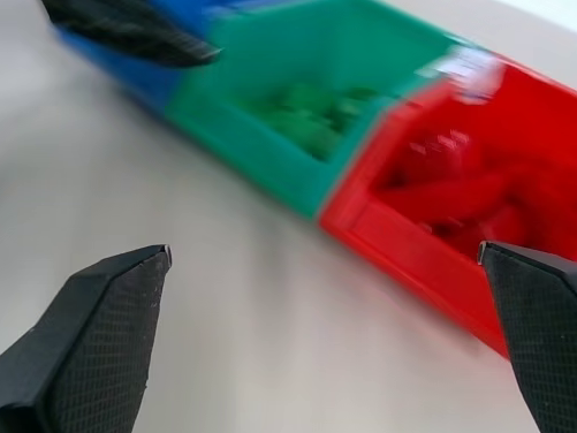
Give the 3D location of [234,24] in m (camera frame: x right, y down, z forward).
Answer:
(-0.031, -0.110, 0.266)

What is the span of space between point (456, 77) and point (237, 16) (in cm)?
13.5

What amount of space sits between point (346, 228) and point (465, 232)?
0.068 m

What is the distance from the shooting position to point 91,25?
0.700 feet

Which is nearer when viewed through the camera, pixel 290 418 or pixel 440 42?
pixel 290 418

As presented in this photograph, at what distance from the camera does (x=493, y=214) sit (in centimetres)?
25.0

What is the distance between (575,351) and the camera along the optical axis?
67mm

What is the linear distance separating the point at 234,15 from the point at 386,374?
21.3cm

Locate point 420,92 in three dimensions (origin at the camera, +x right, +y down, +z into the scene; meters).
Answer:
(0.072, -0.067, 0.246)

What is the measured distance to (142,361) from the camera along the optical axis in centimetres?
8.5

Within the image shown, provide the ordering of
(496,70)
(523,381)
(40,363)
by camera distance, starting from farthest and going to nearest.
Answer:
(496,70) → (523,381) → (40,363)

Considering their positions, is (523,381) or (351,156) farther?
(351,156)

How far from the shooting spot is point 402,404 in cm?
20.0

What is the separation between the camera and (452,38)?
1.043 ft

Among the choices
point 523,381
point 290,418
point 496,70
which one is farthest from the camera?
point 496,70

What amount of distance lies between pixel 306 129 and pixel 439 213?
10.3cm

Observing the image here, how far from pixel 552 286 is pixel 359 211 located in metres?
0.161

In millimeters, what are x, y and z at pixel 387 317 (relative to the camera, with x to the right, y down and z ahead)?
(52, 53, 235)

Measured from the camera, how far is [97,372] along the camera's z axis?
0.219ft

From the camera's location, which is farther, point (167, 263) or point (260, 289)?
point (260, 289)

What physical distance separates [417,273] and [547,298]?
0.151m

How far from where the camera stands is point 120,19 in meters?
0.209

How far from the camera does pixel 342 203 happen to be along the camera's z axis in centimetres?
23.5
